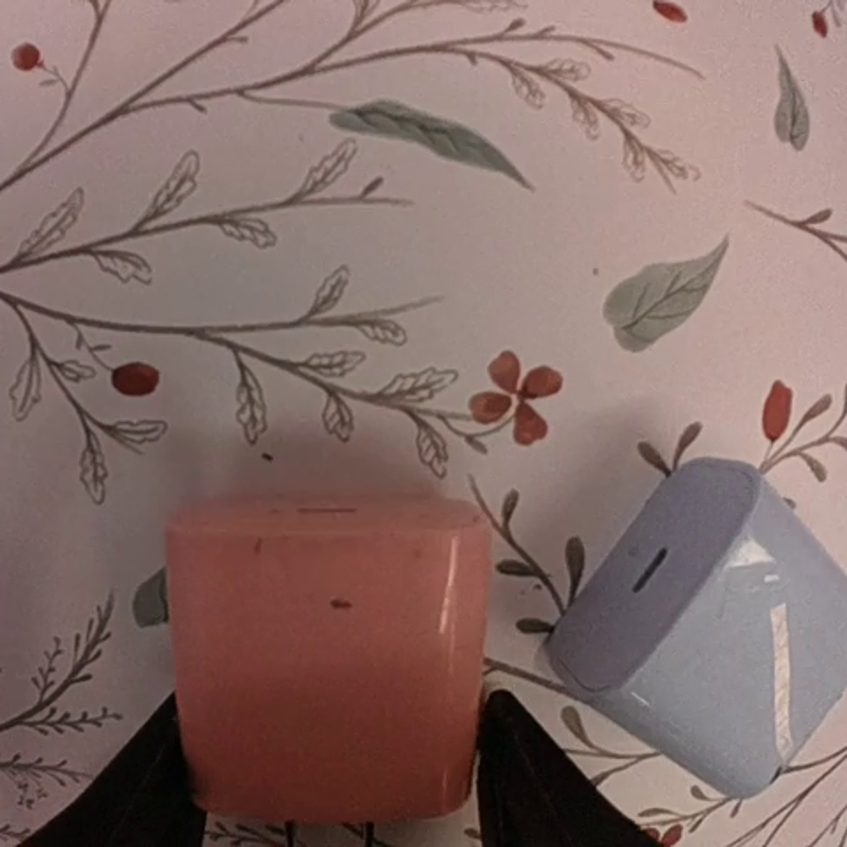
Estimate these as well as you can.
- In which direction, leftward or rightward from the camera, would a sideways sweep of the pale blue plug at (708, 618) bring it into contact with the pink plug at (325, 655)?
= leftward
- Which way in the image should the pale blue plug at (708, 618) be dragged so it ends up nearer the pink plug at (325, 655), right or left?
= left
